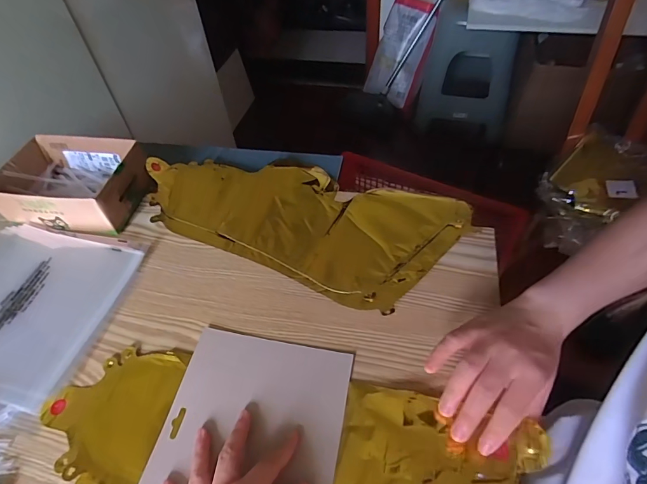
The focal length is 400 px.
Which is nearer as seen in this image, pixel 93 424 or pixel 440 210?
pixel 93 424

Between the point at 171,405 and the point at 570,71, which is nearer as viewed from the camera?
the point at 171,405

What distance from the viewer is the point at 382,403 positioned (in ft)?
1.25

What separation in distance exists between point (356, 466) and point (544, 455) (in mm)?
152

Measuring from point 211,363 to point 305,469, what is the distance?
0.14m

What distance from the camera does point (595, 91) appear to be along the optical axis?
2.905ft

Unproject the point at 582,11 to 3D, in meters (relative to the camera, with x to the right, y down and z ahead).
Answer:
(1.040, -0.932, 1.620)

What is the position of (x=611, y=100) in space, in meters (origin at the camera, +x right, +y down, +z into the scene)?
(1.216, -0.602, 1.732)

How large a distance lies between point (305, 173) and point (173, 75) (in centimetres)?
96.6

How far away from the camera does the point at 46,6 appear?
707 mm

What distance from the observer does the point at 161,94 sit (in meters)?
1.32

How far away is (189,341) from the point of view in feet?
1.43

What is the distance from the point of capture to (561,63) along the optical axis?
1.67m

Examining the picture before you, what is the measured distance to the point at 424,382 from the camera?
39.5cm

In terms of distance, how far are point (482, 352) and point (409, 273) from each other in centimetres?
13.9

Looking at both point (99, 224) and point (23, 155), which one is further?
point (23, 155)

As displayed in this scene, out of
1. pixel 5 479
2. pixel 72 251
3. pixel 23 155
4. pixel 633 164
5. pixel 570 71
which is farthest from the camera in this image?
pixel 570 71

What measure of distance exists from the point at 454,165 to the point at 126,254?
1784mm

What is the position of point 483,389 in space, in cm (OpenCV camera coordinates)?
(12.7, 11.7, 33.2)

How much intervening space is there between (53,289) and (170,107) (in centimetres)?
103.9

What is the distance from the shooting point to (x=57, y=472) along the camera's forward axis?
36.0 cm

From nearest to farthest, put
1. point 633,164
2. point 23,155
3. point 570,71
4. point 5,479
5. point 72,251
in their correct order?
1. point 5,479
2. point 72,251
3. point 23,155
4. point 633,164
5. point 570,71

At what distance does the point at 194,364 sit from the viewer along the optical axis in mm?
418
